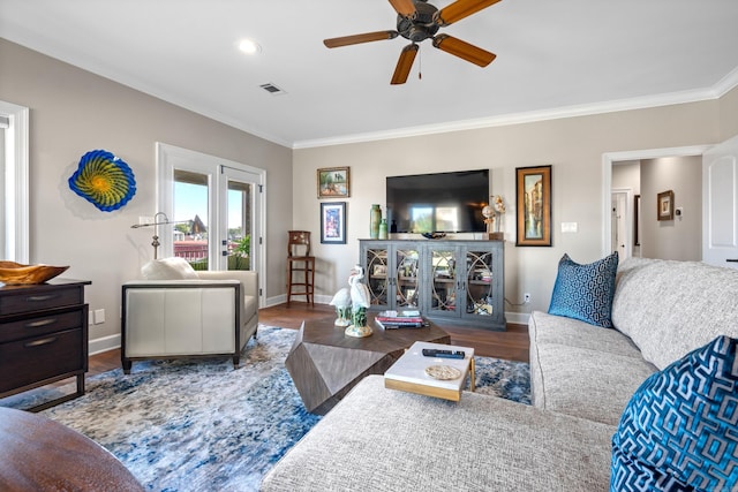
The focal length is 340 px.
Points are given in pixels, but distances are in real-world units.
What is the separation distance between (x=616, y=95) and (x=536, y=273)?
1.99m

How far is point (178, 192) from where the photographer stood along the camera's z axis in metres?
3.61

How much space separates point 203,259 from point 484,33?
3.53 m

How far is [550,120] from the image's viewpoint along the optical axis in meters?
3.88

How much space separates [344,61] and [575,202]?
9.51ft

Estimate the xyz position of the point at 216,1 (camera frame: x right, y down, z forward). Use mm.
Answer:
(-943, -1508, 2094)

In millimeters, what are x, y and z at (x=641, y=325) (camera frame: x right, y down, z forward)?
(1315, 384, 1637)

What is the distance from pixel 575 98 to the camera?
353 centimetres

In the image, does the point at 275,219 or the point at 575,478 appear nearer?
the point at 575,478

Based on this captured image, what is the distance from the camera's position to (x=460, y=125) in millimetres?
4258

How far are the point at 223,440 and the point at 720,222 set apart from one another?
166 inches

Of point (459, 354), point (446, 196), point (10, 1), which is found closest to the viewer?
point (459, 354)

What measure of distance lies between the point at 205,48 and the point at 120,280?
2.15 m

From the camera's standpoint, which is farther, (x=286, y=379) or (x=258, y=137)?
(x=258, y=137)

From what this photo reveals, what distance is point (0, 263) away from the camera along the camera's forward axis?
2.02 meters

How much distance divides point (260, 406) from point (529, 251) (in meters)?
3.34

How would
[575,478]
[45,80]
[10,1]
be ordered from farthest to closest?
[45,80] → [10,1] → [575,478]

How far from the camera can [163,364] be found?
103 inches

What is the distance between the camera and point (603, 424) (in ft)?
3.16

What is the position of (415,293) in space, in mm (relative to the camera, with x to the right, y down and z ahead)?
(567, 574, 4117)

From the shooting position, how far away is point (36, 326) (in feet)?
6.38

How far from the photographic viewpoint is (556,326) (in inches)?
80.1

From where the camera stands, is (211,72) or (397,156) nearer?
(211,72)
